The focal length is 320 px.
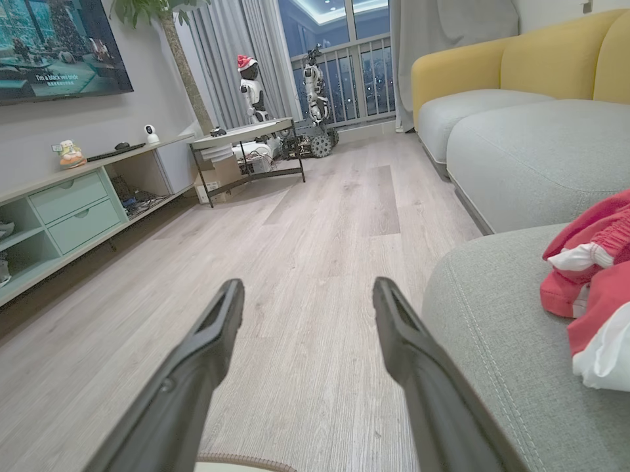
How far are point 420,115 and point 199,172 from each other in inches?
66.64

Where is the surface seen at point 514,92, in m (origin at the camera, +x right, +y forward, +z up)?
(1.092, 1.803, 0.787)

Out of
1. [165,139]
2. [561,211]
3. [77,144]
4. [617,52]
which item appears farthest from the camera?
[165,139]

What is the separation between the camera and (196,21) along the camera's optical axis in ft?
10.893

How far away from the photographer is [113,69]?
2.206m

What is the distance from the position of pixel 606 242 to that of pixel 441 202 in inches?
53.70

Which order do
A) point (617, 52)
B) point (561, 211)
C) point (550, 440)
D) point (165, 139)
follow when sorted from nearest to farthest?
1. point (550, 440)
2. point (561, 211)
3. point (617, 52)
4. point (165, 139)

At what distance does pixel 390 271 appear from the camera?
1.104 metres

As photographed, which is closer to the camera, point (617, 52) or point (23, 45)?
point (617, 52)

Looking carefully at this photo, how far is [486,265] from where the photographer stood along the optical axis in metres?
0.436

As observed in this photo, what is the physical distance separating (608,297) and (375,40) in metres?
4.015

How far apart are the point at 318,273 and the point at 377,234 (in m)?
0.346

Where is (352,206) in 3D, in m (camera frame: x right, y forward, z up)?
(0.202, 1.756, 0.154)

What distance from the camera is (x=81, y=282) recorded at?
5.282 ft

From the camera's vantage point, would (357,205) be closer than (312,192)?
Yes

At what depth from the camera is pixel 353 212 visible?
1682 mm

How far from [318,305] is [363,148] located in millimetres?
2413

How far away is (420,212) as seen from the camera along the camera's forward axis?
150.3 cm

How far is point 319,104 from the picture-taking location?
125.91 inches

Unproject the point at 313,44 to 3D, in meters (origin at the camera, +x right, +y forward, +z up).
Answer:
(-0.019, 3.677, 2.165)

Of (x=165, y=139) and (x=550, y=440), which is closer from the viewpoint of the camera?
(x=550, y=440)

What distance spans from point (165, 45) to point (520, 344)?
3.504 metres

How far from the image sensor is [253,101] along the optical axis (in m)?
3.291
